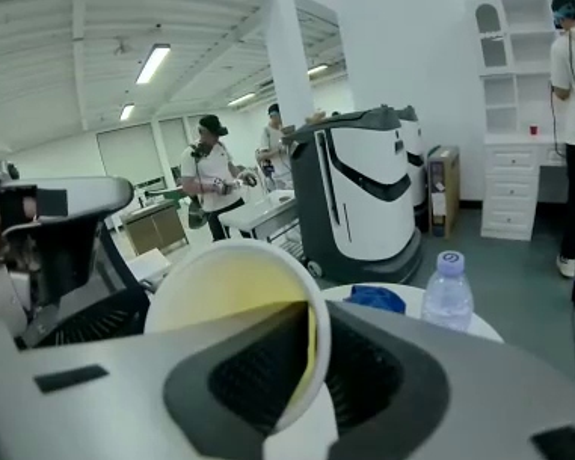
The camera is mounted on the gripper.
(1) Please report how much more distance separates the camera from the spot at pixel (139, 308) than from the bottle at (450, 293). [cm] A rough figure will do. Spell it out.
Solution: fifty-one centimetres
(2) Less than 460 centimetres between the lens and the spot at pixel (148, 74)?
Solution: yes
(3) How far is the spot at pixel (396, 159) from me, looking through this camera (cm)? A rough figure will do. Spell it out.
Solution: one hundred seven centimetres
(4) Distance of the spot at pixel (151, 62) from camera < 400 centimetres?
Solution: yes
